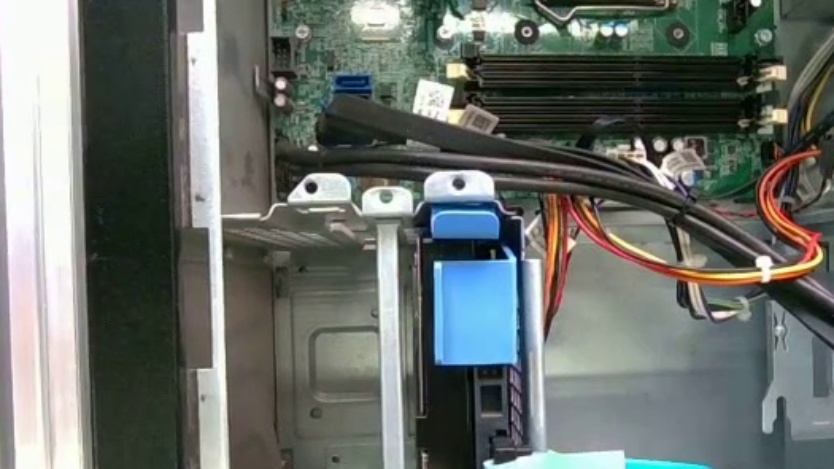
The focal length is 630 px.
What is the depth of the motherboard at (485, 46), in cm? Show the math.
Real size ≈ 24.3 cm
Opposite edges: (270, 46), (774, 46)
Apparent size = 774 - 270 = 504 px
Distance from the camera = focal length * real size / apparent size = 630 * 24.3 / 504 = 30.4 cm
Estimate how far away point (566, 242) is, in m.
0.248
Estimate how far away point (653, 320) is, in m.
0.322
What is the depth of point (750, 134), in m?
0.308
